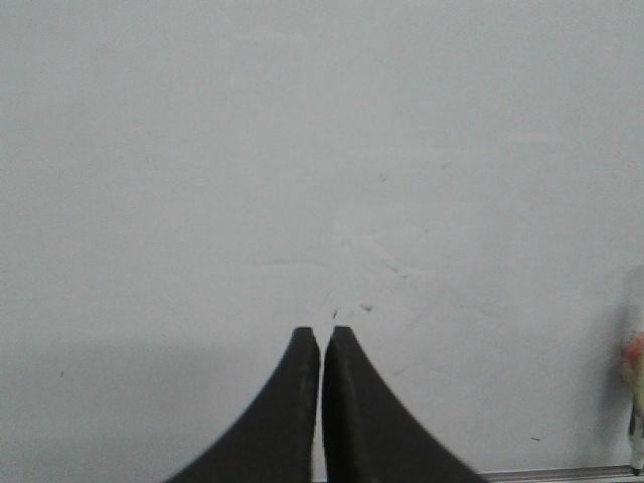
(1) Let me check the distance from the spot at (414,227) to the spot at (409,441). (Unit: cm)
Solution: Looks like 19.0 centimeters.
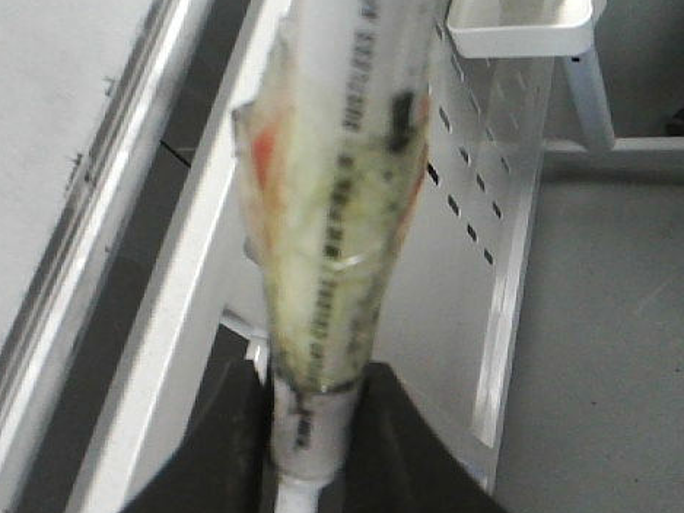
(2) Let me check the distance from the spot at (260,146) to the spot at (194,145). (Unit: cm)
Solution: Looks like 16.3 centimeters.
